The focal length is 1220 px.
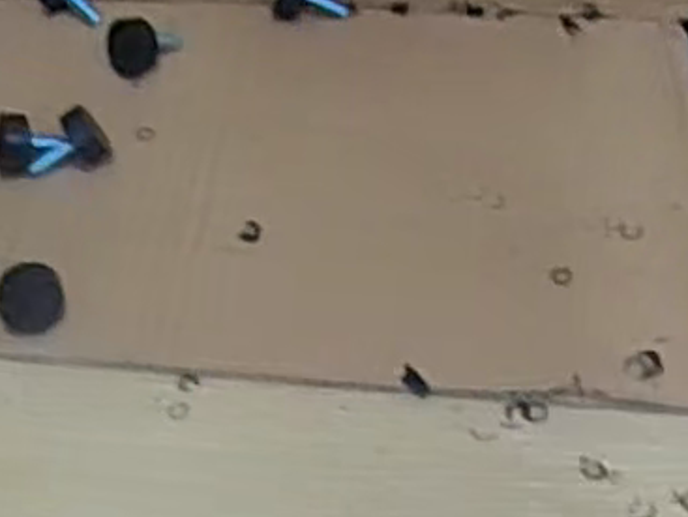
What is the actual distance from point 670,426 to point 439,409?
0.080 meters

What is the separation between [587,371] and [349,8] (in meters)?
0.230

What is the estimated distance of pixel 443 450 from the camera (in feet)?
1.387

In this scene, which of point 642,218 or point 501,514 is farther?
point 642,218

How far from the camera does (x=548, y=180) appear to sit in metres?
0.506

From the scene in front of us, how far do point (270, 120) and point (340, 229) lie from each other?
7.3 cm

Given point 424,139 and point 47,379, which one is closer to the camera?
point 47,379

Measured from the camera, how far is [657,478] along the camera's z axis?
0.415 meters

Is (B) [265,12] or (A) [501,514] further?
(B) [265,12]

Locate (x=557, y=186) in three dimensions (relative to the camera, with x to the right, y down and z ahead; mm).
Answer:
(87, -29, 504)

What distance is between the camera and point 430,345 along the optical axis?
1.471 feet

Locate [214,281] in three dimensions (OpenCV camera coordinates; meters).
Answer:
(-0.050, 0.009, 0.466)

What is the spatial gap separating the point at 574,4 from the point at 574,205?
132 millimetres

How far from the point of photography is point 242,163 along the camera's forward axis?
50.9cm

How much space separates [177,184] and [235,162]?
2.7 centimetres

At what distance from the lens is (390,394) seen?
43.8cm

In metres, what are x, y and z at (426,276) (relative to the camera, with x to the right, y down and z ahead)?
(0.031, 0.007, 0.469)

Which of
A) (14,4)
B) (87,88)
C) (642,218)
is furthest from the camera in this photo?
(14,4)

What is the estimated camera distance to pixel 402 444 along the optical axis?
1.392ft

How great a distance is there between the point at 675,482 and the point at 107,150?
26.2 centimetres

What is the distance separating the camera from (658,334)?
0.452 m

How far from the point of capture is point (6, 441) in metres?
0.420

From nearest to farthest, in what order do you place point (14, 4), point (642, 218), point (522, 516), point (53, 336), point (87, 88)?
point (522, 516)
point (53, 336)
point (642, 218)
point (87, 88)
point (14, 4)
